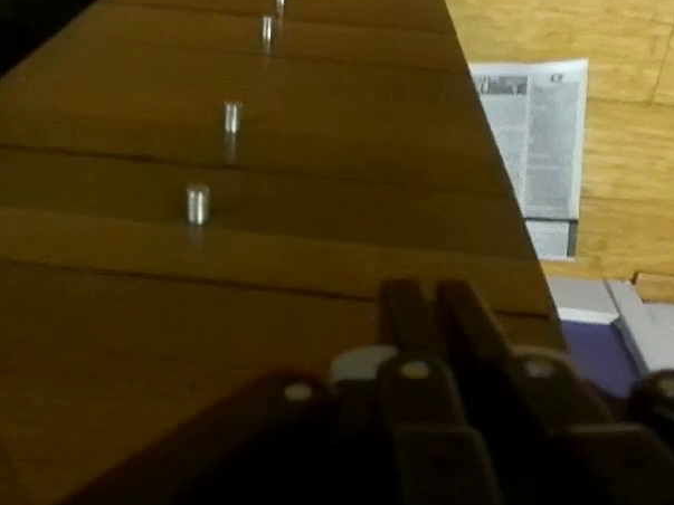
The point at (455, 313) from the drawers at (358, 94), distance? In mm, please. 488 mm.
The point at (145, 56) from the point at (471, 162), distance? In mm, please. 283 mm.
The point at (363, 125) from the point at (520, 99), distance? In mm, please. 585 mm.
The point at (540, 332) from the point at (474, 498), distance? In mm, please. 291 mm.
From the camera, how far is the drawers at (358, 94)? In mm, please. 628 mm.
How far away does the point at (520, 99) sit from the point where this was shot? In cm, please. 109.9 cm.
